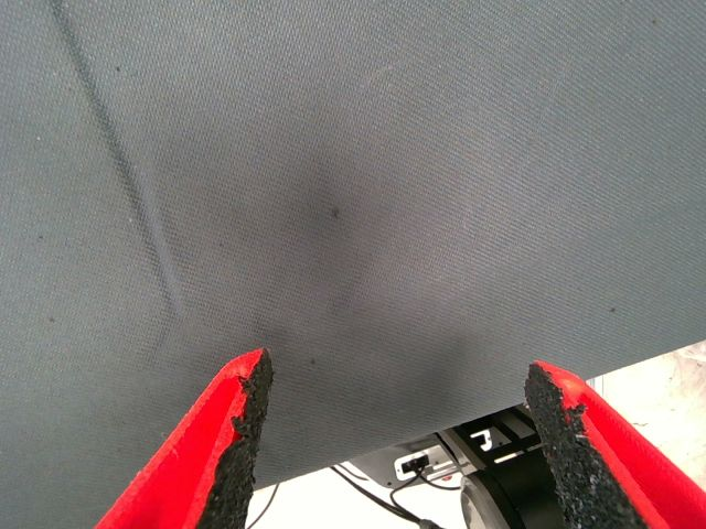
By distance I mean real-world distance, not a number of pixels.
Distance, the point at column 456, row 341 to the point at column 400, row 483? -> 86.6 centimetres
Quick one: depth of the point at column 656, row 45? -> 12.4 centimetres
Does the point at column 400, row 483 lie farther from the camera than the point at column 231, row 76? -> yes
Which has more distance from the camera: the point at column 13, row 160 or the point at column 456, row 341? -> the point at column 456, row 341
